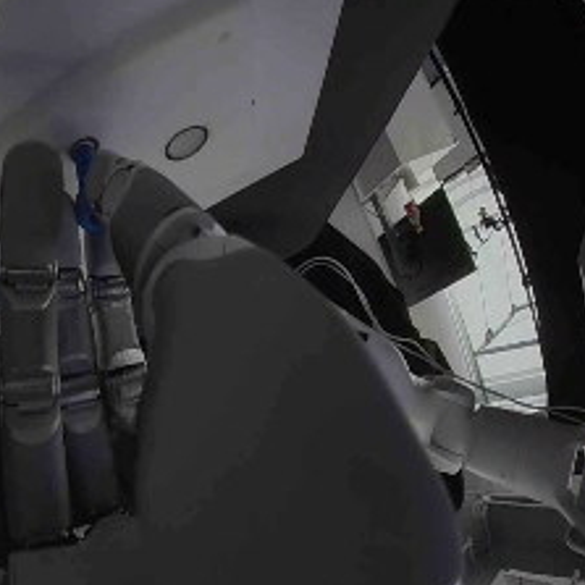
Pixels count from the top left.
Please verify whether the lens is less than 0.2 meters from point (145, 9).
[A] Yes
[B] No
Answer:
A
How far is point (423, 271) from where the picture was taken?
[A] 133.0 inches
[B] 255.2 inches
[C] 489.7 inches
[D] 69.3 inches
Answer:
D
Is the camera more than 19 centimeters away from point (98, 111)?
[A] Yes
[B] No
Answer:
B
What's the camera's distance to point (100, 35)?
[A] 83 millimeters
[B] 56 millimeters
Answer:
A
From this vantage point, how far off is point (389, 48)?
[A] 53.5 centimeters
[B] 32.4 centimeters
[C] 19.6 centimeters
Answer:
C
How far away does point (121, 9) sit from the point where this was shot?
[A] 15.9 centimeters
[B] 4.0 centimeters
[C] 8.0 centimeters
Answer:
C
